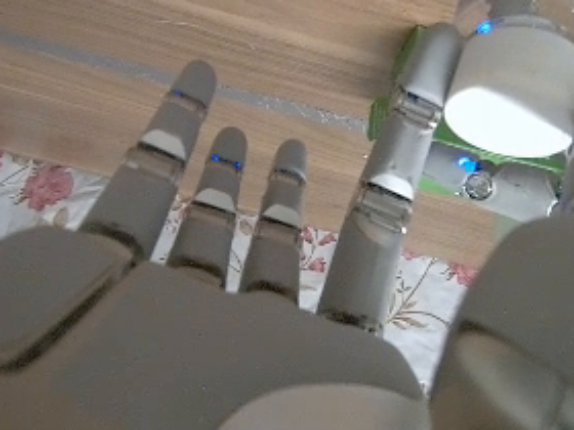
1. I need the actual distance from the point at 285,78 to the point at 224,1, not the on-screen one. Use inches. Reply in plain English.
Around 3.0 inches.
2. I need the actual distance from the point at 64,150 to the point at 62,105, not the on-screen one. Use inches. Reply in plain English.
Around 4.4 inches.
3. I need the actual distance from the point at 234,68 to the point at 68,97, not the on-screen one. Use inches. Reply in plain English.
Around 7.6 inches.
